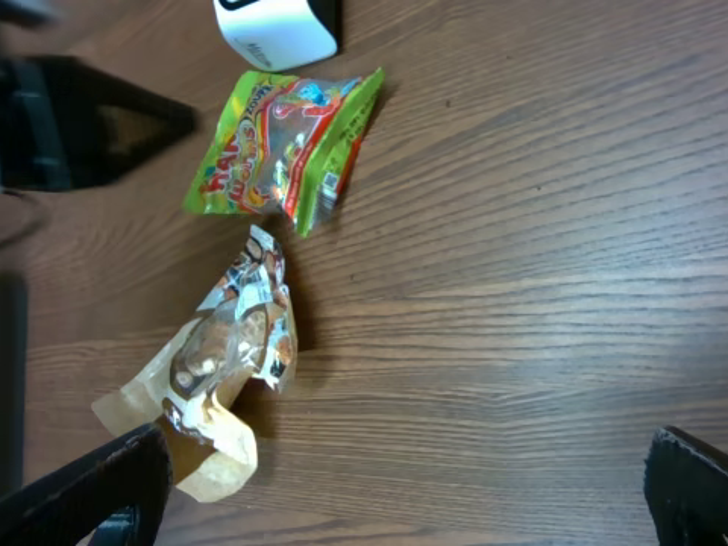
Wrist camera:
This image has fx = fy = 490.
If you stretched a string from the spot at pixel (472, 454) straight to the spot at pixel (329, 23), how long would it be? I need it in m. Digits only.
0.349
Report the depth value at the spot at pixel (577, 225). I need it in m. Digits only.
0.303
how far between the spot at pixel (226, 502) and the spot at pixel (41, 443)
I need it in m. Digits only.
0.309
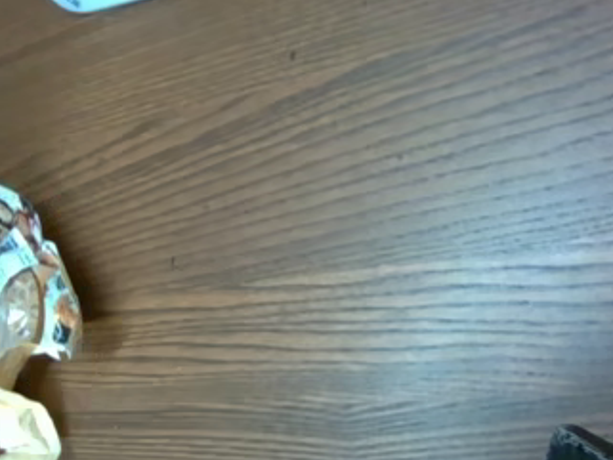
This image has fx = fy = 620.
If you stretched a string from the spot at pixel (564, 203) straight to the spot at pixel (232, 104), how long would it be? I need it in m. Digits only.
0.203
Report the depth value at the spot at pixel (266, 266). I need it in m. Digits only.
0.373
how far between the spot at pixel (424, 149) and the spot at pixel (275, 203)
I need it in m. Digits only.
0.092
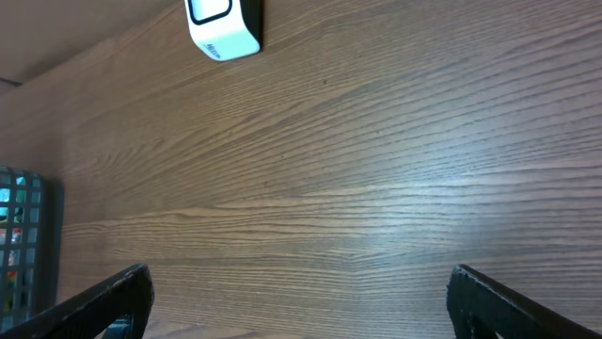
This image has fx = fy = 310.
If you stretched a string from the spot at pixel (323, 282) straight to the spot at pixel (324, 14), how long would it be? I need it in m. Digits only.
0.337
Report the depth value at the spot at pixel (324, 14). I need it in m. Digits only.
0.400
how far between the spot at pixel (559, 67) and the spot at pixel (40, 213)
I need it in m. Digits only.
0.831
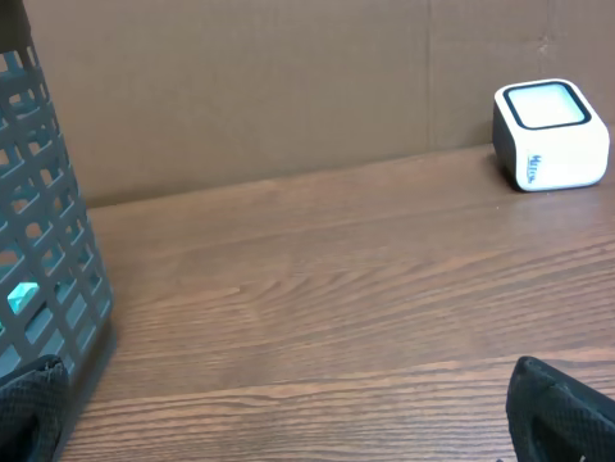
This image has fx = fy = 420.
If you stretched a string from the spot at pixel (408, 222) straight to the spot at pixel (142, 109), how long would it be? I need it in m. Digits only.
0.406
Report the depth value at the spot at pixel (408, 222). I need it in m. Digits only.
0.462
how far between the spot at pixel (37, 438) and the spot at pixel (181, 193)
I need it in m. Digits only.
0.606
